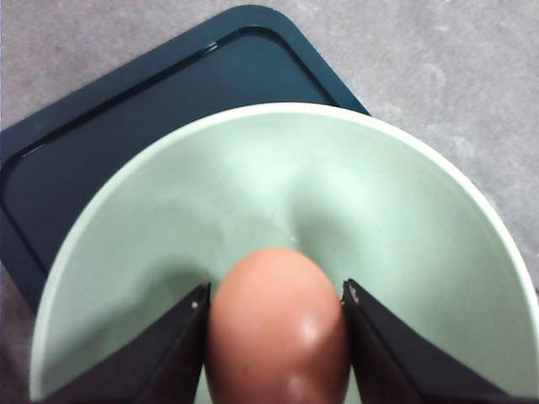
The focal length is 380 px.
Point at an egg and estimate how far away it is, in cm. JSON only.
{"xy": [278, 341], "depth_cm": 9.8}
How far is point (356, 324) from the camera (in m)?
0.104
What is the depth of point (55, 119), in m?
0.169
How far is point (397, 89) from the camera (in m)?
0.199
